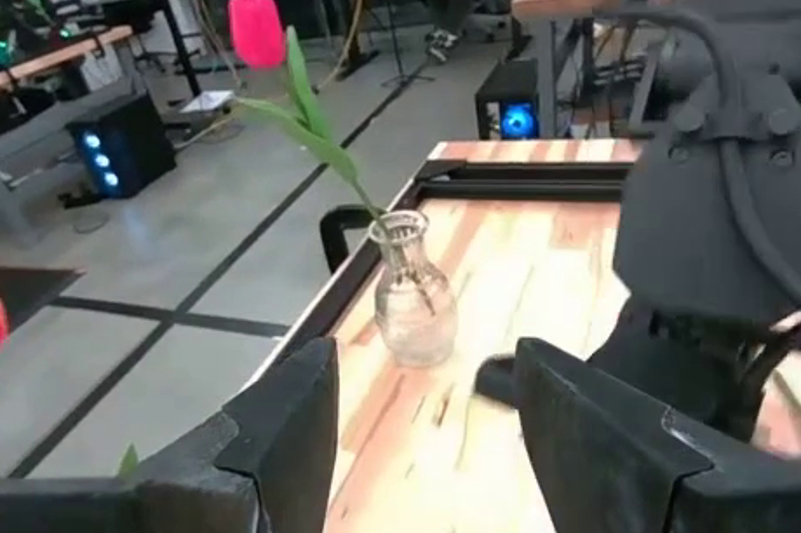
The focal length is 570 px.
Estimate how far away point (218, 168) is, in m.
3.508
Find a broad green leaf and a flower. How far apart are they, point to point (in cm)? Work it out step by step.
Broad green leaf: pixel (305, 98), depth ≈ 35.8 cm
Flower: pixel (255, 18), depth ≈ 31.2 cm
Gap across the image ≈ 3.8 cm
Depth gap = 35.8 - 31.2 = 4.6 cm
Straight-line distance = sqrt(gap across the image^2 + depth gap^2) = sqrt(3.8^2 + 4.6^2) = 6.0 cm
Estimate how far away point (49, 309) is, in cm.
245.1
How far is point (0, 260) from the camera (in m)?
2.978
